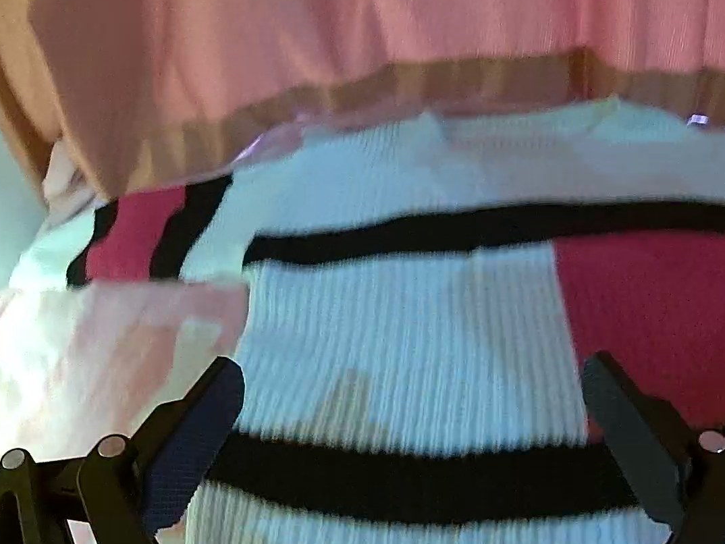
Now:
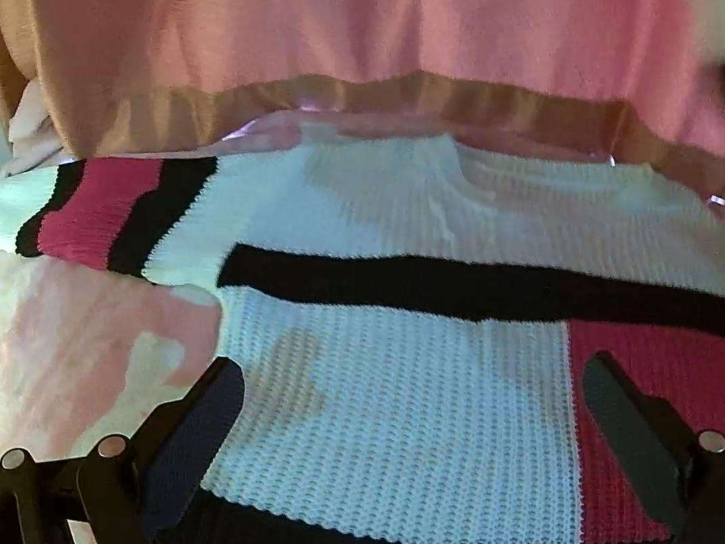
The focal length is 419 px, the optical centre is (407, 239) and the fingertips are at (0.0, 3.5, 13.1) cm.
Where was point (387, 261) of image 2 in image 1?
[386, 224]
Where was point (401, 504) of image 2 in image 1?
[412, 417]
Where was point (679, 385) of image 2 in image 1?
[675, 283]
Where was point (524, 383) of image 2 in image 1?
[517, 298]
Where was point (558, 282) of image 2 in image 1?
[543, 212]
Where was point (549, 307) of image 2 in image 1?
[537, 231]
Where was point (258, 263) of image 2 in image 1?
[275, 248]
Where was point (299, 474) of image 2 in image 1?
[321, 401]
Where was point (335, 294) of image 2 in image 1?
[343, 255]
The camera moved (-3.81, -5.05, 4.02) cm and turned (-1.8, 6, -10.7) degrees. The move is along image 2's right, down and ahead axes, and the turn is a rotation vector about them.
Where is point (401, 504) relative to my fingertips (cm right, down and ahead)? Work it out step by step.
Same point in image 1: (412, 417)
Lens distortion: too large to triangulate
Estimated depth ≈ 20.1 cm
Right of the camera ≈ -0.3 cm
Down from the camera ≈ 14.9 cm
Offset = (right, down, depth) - fingertips = (-0.3, 14.9, 20.1) - (0.0, 3.5, 13.1) = (-0.3, 11.4, 7.0) cm
If I closed now, would that point be between the fingertips? no
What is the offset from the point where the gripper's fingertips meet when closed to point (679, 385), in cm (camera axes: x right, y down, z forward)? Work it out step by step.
Same point in image 1: (675, 283)
Lens distortion: too large to triangulate
Estimated depth ≈ 25.2 cm
Right of the camera ≈ 20.5 cm
Down from the camera ≈ 11.0 cm
Offset = (right, down, depth) - fingertips = (20.5, 11.0, 25.2) - (0.0, 3.5, 13.1) = (20.5, 7.5, 12.1) cm
If I closed now, would that point be between the fingertips? no
